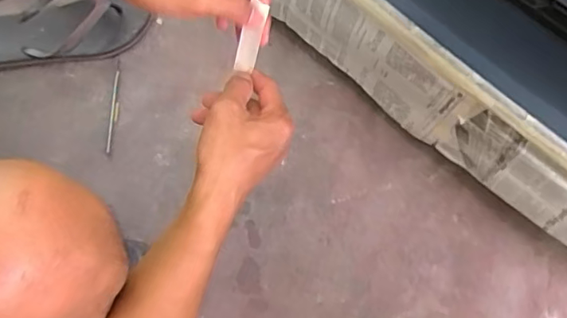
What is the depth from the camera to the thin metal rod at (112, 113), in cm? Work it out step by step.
Edges: (120, 61), (109, 155)
True span across the view ≈ 13.8 cm
Span in the image = sqrt((120 - 109)^2 + (155 - 61)^2) = 95 px
Focal length ≈ 530 px
Depth = focal length * true span / span in the image = 530 * 13.8 / 95 = 77.0 cm
